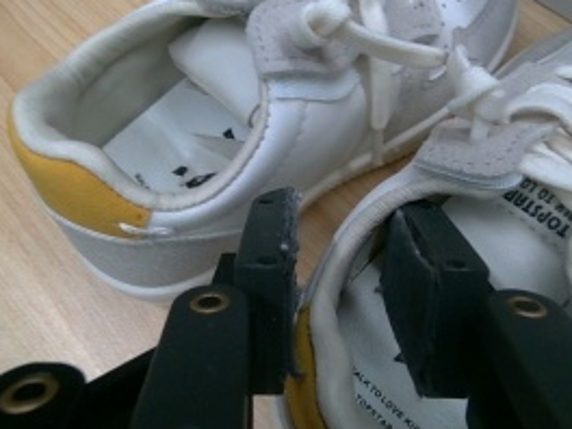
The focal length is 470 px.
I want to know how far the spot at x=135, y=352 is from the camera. 149 millimetres
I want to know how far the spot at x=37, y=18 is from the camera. 200 millimetres
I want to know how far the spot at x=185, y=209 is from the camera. 102 millimetres
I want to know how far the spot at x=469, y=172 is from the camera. 76 millimetres
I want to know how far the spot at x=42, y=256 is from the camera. 163 millimetres
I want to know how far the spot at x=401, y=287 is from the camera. 83 millimetres
